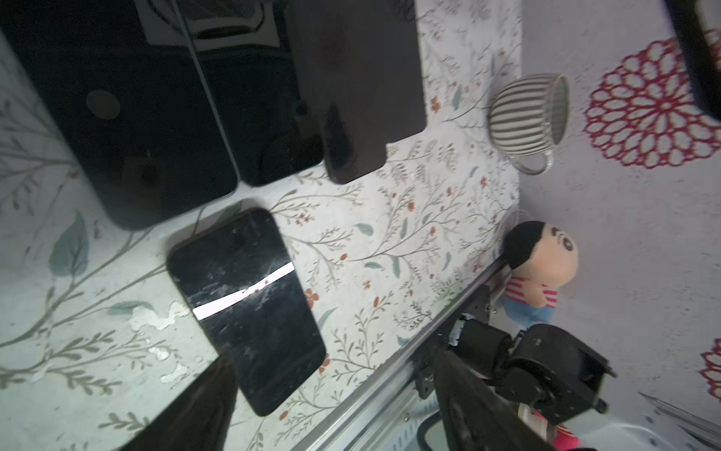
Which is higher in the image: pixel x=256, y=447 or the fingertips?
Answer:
The fingertips are higher in the image.
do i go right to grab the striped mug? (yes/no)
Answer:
Yes.
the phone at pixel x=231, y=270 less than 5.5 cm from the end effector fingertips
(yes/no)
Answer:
No.
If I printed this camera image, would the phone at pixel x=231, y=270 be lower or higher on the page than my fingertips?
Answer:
The phone at pixel x=231, y=270 is higher in the camera image.
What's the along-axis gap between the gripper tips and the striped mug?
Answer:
It's 29 cm.
